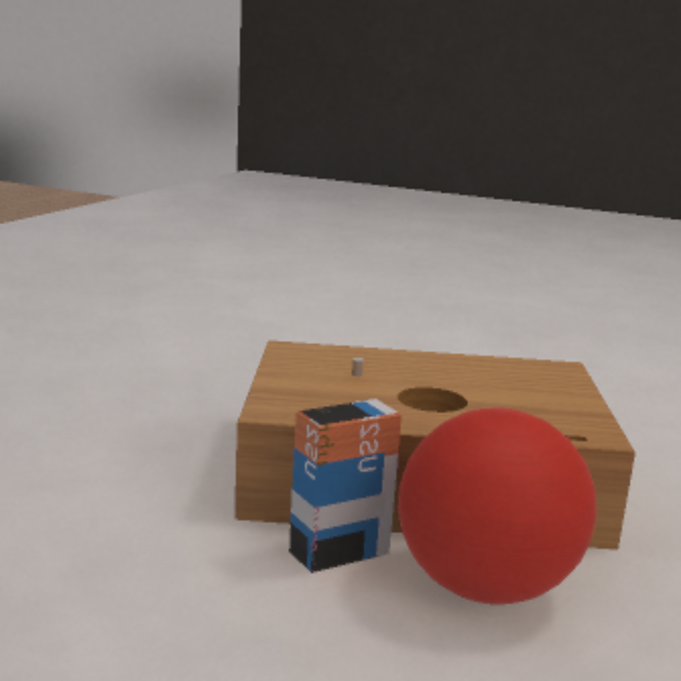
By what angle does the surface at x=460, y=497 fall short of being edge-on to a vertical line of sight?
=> 26 degrees
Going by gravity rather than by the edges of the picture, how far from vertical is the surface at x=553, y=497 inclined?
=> 28 degrees
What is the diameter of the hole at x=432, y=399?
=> 0.03 metres
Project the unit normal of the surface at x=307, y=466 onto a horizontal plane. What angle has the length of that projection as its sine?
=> 89 degrees
